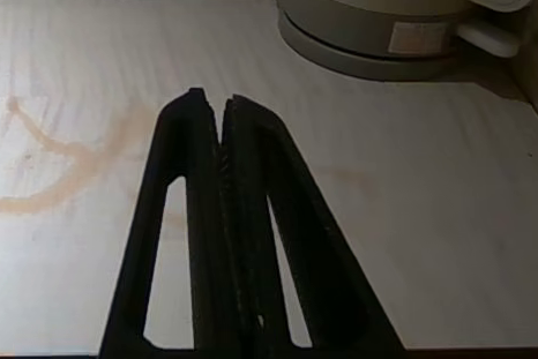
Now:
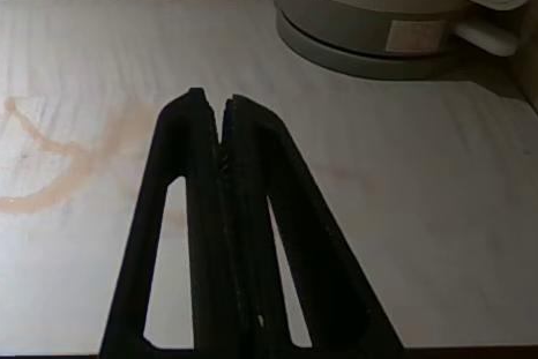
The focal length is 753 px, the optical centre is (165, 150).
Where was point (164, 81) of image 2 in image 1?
[167, 81]
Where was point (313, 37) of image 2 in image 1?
[315, 38]
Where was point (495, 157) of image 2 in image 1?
[498, 159]
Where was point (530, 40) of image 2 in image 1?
[532, 42]
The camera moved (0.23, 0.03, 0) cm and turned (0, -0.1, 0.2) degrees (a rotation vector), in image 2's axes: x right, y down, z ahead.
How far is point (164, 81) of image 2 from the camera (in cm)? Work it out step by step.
Same point in image 1: (167, 81)
Lens distortion: small
Corrected for the turn = (167, 81) rotated by (0, 0.1, -0.2) degrees = (168, 81)
Shift in x = 168 - 164 = 4 px, too small to triangulate
Depth: about 49.9 cm
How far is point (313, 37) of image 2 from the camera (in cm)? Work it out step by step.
Same point in image 1: (315, 38)
Lens distortion: small
Corrected for the turn = (315, 38) rotated by (0, 0.1, -0.2) degrees = (316, 37)
Shift in x = 316 - 313 = 3 px, too small to triangulate
Depth: about 51.0 cm
